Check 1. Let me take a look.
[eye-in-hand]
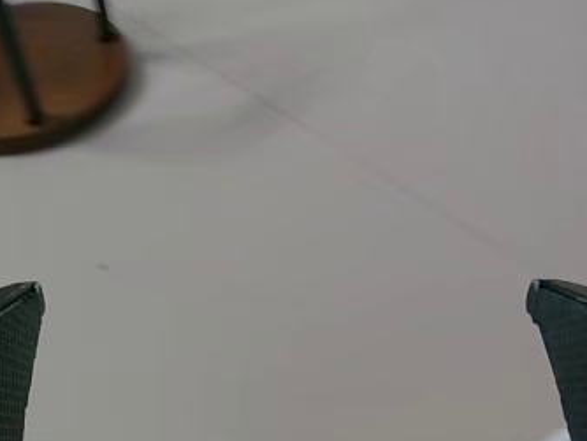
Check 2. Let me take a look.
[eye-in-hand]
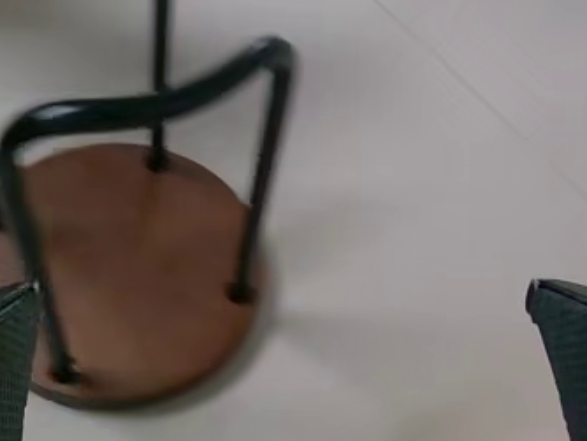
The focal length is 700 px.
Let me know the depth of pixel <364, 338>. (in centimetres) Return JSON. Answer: {"answer_cm": 24.6}
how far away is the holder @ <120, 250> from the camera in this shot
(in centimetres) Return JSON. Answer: {"answer_cm": 23.5}
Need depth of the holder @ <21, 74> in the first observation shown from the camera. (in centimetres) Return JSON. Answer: {"answer_cm": 27.5}
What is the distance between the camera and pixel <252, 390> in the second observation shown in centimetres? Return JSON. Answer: {"answer_cm": 22.7}
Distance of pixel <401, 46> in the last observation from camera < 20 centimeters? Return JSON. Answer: {"answer": false}
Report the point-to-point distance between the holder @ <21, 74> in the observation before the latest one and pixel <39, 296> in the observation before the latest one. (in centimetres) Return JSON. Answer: {"answer_cm": 20.3}
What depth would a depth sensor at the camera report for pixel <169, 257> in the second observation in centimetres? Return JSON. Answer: {"answer_cm": 23.8}
